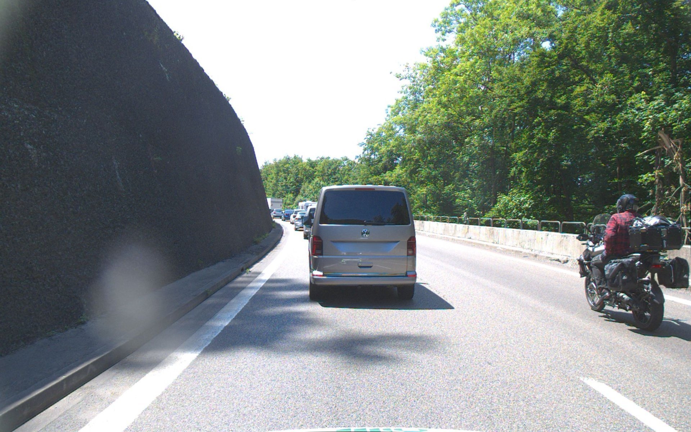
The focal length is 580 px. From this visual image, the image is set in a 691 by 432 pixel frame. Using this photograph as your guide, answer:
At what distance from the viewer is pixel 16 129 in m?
6.79

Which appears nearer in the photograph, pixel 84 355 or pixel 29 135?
pixel 84 355

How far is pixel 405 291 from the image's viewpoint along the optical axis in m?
9.90

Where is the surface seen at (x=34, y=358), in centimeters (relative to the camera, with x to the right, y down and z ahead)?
(-301, 133, 553)

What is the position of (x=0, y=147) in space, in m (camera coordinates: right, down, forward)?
(-3.84, -0.69, 6.37)

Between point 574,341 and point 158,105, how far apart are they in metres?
10.6

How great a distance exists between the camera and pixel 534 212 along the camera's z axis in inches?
1418

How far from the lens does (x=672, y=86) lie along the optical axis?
2483 cm

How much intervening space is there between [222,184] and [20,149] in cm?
1316

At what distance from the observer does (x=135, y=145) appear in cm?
1110

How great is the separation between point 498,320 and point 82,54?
776 cm

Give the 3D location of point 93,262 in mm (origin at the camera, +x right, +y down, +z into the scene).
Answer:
(-3486, 642, 7843)

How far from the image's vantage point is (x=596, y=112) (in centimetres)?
2520

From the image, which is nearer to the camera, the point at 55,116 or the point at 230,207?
the point at 55,116

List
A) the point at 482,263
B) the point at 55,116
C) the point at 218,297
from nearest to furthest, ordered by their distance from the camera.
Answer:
the point at 55,116 → the point at 218,297 → the point at 482,263

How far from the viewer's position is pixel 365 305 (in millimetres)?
9739

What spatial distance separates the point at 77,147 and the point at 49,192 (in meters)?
1.45

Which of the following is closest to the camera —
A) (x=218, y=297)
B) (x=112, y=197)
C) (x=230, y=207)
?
(x=112, y=197)

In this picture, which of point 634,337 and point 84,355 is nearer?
point 84,355

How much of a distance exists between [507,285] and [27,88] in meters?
9.63

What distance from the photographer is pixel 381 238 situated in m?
9.39

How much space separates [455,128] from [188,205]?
144ft

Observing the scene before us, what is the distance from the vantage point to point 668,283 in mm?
7445
